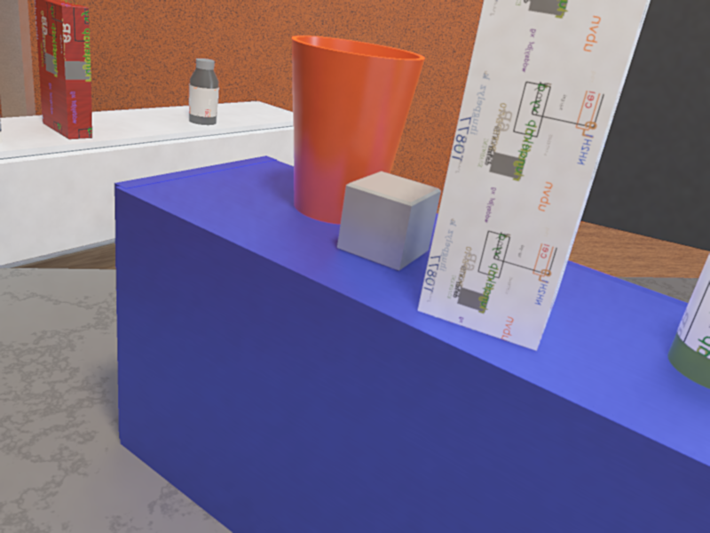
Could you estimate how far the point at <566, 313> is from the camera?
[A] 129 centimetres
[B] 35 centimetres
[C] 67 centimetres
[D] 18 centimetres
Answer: B
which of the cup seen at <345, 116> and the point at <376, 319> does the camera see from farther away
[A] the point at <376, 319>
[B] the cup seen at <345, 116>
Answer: B
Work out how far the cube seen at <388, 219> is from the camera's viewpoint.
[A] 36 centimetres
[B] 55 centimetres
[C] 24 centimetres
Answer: A
